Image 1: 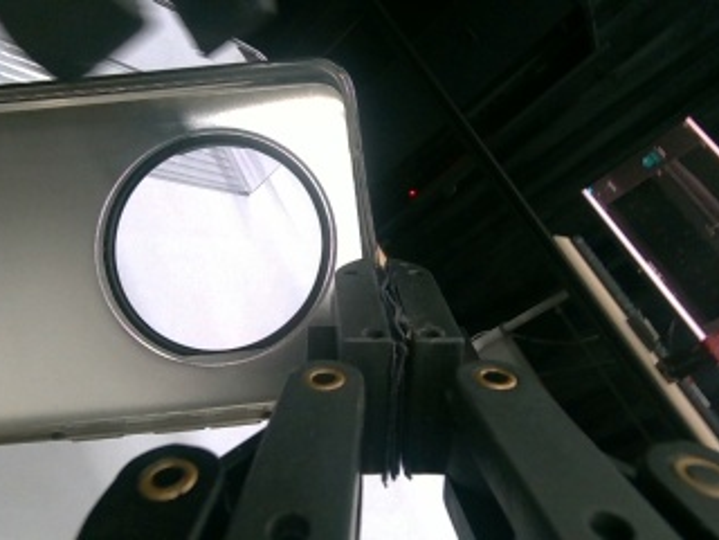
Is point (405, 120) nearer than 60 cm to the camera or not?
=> no
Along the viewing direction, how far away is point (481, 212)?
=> 204 cm
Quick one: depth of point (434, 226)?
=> 212 cm
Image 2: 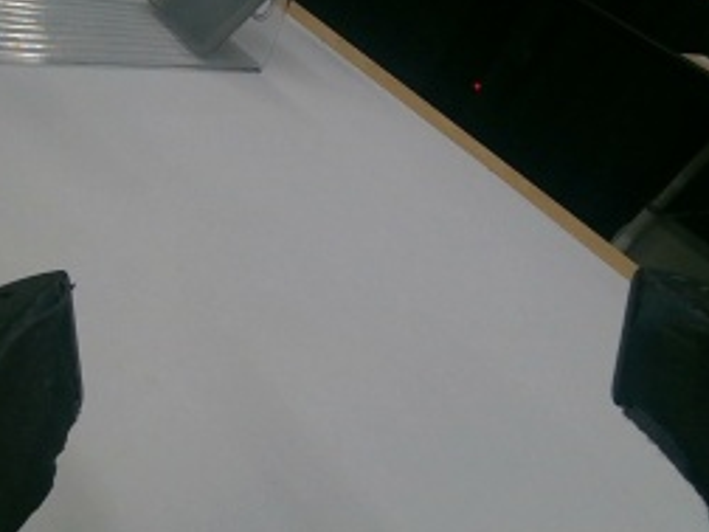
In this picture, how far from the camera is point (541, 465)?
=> 26 cm
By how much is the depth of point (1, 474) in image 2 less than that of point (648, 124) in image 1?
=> 173 cm
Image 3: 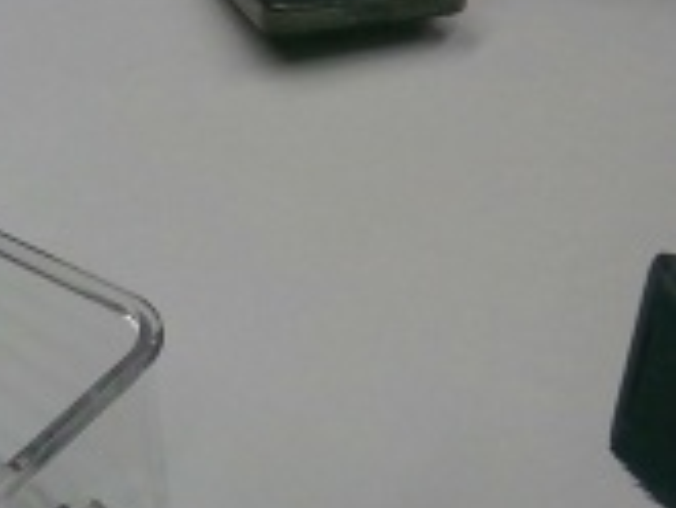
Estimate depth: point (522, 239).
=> 27 cm
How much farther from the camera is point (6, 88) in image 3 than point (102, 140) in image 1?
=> 24 cm
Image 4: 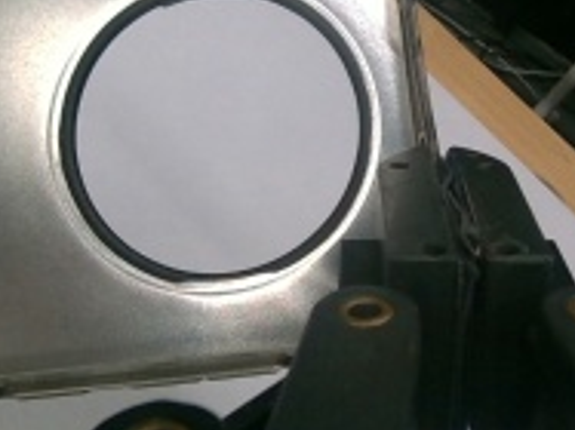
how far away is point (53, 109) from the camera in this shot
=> 10 cm
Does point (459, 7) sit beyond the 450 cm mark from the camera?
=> no
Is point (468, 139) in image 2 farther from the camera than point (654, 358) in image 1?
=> no
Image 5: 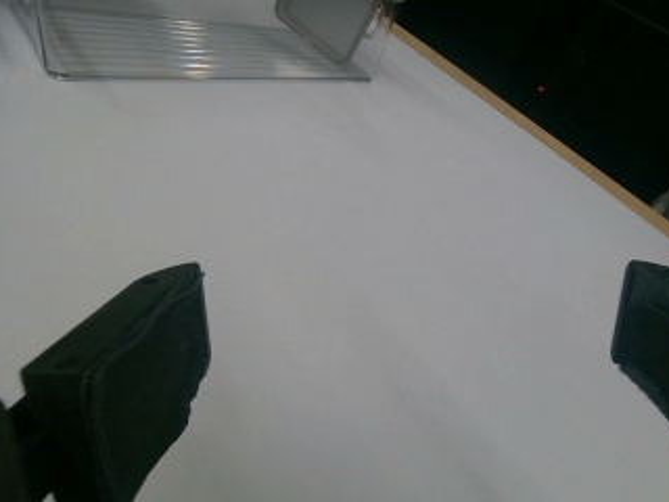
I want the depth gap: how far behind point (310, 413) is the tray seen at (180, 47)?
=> 17 cm
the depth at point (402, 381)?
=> 19 cm
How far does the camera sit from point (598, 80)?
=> 140 cm
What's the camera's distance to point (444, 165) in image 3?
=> 30 cm
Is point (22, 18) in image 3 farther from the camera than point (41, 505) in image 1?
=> yes
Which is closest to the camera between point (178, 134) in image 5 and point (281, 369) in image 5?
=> point (281, 369) in image 5
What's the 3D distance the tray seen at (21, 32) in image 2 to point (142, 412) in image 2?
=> 25 cm
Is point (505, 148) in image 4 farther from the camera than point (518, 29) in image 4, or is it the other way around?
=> point (518, 29) in image 4
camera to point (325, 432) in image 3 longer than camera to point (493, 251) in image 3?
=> no
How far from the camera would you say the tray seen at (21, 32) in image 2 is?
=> 32 cm
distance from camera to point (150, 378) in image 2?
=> 21 cm
